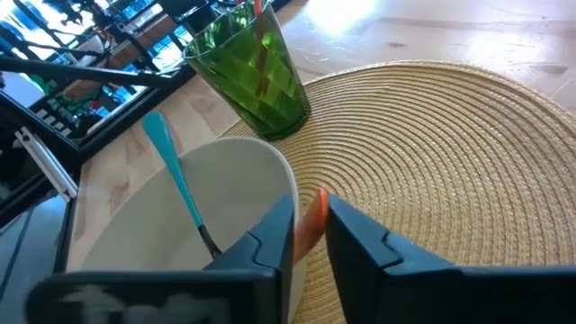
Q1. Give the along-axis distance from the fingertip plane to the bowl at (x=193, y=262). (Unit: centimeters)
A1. 10.0

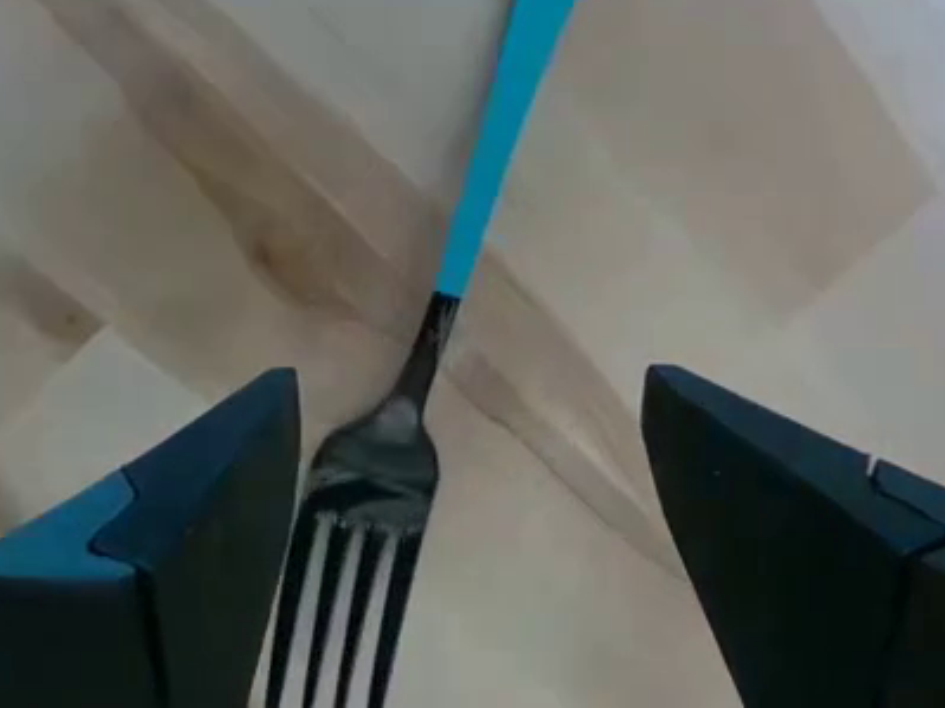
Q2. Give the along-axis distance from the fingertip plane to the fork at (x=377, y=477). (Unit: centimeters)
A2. 3.3

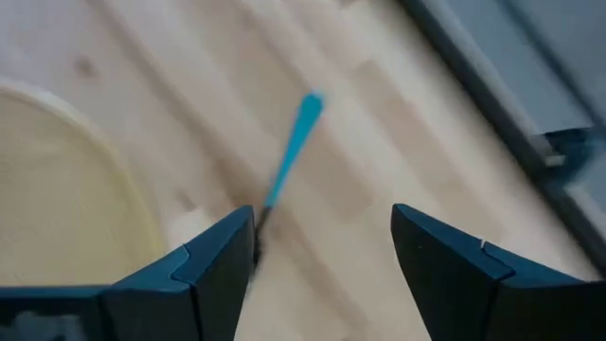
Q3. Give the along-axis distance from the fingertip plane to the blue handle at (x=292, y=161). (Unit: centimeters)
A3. 17.2

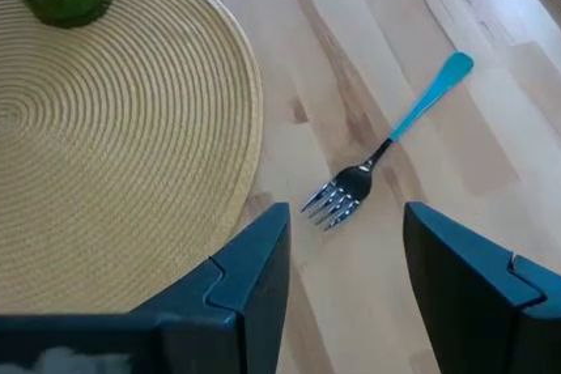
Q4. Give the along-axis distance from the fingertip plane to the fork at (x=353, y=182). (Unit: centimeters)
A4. 17.6

